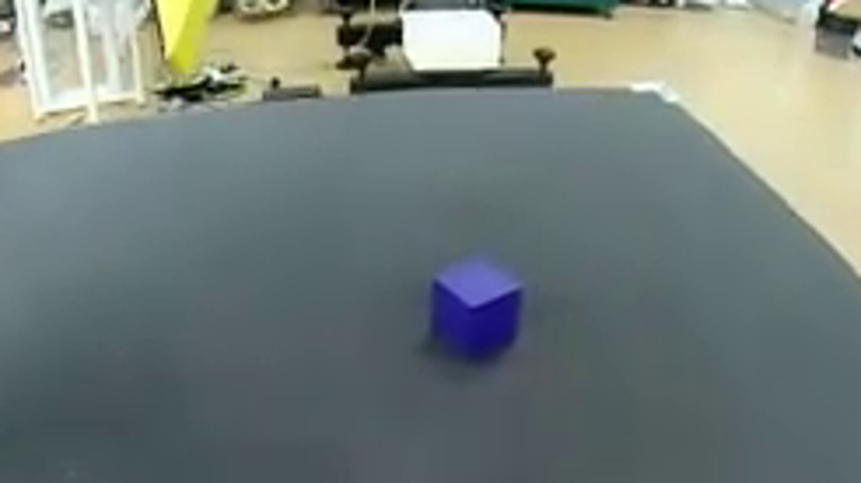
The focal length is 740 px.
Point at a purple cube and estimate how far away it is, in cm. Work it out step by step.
Pixel: (477, 295)
Endpoints: (476, 260), (476, 358)
Size in pixels = 358 - 260 = 98 px
True size ≈ 4.7 cm
Distance from the camera = focal length * true size / size in pixels = 740 * 4.7 / 98 = 35.5 cm
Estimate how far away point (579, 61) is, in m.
3.024
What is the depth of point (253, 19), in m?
3.280
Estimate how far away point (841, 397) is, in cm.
34.6
